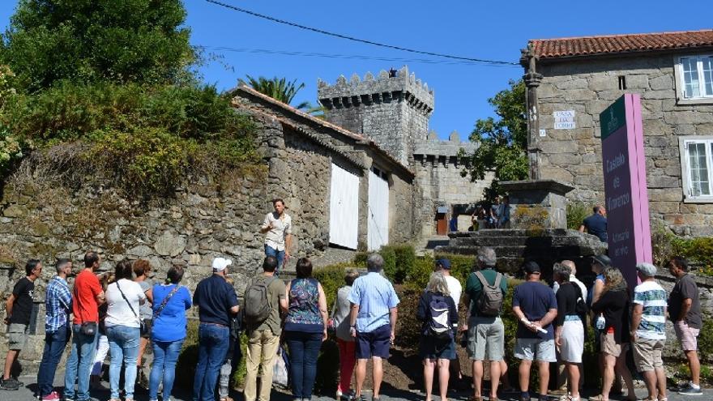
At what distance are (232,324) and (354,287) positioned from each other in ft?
4.47

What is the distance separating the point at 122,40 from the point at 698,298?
12309 millimetres

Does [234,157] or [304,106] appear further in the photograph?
[304,106]

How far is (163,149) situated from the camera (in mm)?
11117

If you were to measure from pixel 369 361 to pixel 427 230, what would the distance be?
2222 centimetres

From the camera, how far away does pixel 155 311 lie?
21.6 feet

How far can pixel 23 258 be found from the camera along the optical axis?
10414 millimetres

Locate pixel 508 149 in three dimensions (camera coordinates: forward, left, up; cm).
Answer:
(2253, -540, 182)

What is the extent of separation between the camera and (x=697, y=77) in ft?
51.2

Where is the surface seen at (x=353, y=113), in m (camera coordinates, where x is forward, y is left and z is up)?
(35.41, 0.16, 4.89)

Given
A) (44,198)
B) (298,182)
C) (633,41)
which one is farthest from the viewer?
(633,41)

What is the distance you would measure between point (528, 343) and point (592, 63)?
1143 centimetres

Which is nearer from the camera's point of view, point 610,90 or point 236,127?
point 236,127

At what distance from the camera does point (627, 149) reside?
26.0 ft

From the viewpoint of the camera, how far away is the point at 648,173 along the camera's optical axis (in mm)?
15445

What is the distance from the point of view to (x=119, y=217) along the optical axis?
1091 centimetres

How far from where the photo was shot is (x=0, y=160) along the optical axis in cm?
1033

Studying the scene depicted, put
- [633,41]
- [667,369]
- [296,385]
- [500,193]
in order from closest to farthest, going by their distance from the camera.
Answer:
[296,385]
[667,369]
[633,41]
[500,193]

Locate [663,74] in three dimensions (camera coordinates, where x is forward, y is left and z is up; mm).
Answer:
(15781, -7661, 3129)

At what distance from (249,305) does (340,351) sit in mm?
1243

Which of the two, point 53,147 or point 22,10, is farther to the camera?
point 22,10

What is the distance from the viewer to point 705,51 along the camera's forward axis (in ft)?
51.2

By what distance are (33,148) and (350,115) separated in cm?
2546
